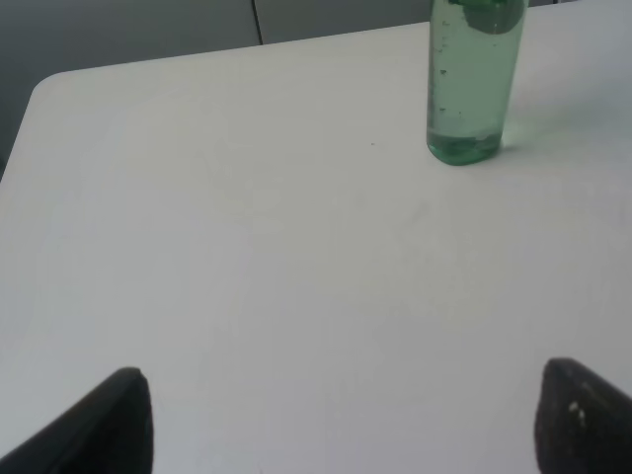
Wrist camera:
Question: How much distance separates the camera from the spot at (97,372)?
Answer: 392 millimeters.

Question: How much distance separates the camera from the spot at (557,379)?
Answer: 111 millimeters.

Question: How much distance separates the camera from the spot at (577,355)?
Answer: 370 millimeters.

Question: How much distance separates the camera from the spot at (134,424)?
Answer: 112 millimeters.

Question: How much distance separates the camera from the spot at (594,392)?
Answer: 102 millimeters.

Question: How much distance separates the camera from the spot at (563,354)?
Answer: 371 millimeters.

